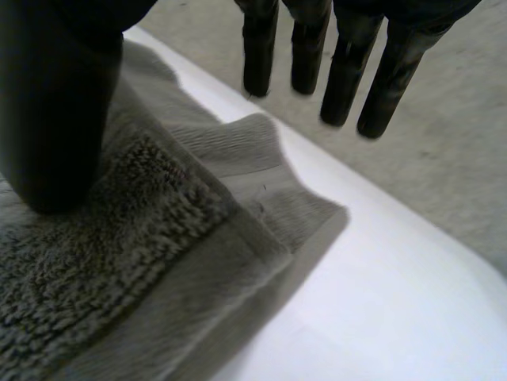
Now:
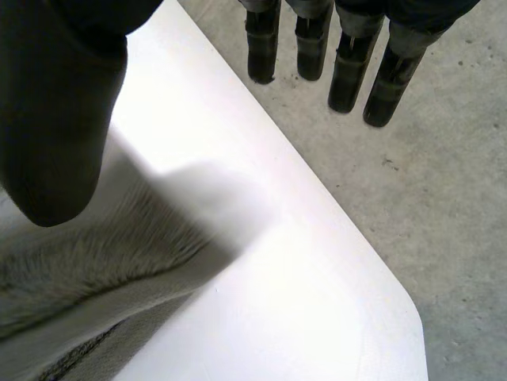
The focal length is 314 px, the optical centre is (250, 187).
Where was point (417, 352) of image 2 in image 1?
out of view
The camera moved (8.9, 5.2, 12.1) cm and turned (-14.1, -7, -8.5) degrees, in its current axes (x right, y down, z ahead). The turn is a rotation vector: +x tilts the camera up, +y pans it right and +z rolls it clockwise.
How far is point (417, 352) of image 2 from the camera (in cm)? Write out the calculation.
In image 1: out of view, so can't triangulate
Depth by eye ≈ 41.6 cm
